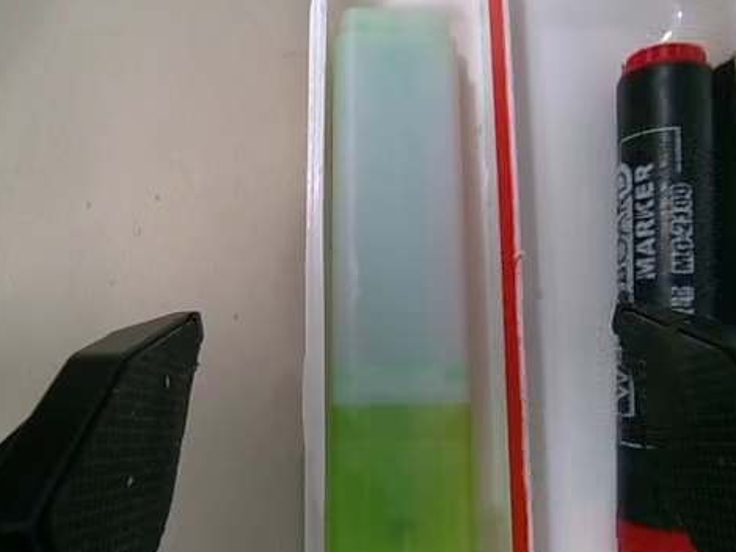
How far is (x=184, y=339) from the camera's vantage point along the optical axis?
9.5cm

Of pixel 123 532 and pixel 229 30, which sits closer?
pixel 123 532

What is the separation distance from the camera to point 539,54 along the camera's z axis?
0.460ft

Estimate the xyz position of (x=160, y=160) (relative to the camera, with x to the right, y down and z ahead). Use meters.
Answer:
(-0.048, -0.027, 0.144)

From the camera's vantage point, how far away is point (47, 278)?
139 millimetres

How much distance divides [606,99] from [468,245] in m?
0.047

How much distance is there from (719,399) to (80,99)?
143 millimetres

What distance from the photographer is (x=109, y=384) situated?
0.227 ft

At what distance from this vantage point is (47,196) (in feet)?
0.466

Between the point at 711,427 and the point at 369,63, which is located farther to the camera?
the point at 369,63

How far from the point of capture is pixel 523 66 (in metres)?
0.140

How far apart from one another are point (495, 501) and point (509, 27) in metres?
0.099

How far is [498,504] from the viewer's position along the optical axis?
124 millimetres

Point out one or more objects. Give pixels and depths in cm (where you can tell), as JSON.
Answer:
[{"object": "red marker", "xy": [659, 308]}, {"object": "pale green marker", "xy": [399, 320], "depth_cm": 12.5}, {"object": "open pencil case", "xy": [322, 212], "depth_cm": 12.7}]

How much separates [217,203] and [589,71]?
90 millimetres

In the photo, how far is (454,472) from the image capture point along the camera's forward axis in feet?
0.380

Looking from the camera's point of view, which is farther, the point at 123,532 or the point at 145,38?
the point at 145,38

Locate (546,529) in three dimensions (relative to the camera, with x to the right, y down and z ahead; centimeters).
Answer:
(3.6, 5.1, 12.5)
